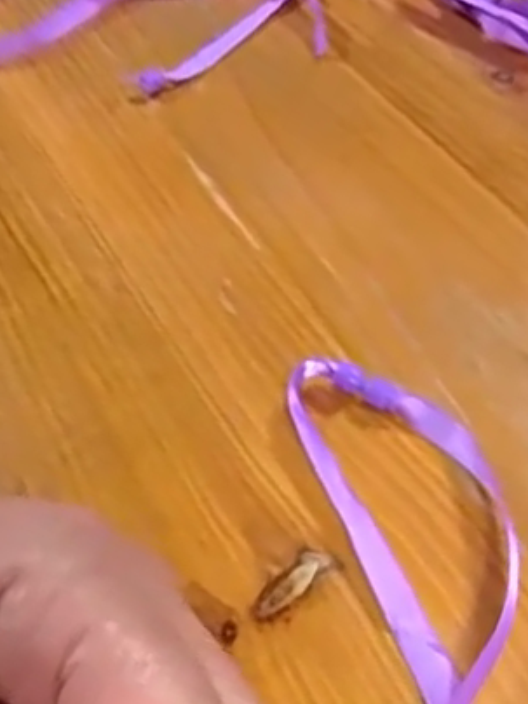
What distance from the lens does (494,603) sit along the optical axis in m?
0.26

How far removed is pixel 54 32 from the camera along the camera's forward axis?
467 mm

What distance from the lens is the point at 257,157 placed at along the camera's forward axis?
392mm

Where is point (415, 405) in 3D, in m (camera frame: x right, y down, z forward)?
(0.044, 0.016, 0.293)

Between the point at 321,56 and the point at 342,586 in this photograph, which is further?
the point at 321,56

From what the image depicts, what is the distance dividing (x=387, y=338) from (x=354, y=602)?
0.311 ft

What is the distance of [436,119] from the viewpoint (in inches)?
15.61

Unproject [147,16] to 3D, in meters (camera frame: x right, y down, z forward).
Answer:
(-0.050, -0.147, 0.470)

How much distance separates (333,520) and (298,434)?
0.101 ft

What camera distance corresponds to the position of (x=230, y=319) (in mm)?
336

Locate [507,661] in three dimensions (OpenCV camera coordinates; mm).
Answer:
(60, 77, 242)

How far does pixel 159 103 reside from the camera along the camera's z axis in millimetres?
422

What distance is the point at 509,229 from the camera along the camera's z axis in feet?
1.16

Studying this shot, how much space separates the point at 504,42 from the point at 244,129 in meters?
0.12

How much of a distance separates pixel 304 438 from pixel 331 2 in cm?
24.4

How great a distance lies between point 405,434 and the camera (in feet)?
0.96

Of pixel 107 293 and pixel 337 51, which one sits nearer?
pixel 107 293

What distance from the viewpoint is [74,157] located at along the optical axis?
0.41m

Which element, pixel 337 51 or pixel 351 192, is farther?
pixel 337 51

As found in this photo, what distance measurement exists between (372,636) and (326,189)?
0.18m

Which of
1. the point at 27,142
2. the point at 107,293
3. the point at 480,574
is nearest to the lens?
the point at 480,574

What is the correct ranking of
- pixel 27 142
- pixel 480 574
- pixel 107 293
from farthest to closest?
1. pixel 27 142
2. pixel 107 293
3. pixel 480 574
